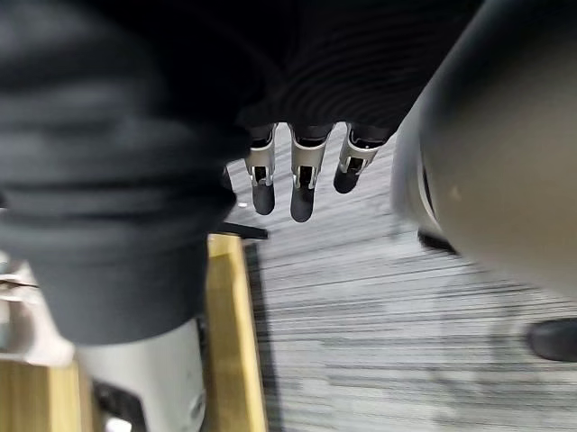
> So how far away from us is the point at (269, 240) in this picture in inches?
27.8 inches.
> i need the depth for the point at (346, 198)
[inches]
23.6 inches.
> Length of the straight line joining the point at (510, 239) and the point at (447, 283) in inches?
17.8 inches.
